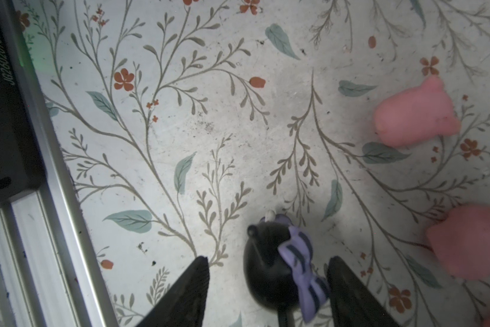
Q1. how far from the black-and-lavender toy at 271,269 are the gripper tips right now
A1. roughly 0.6 in

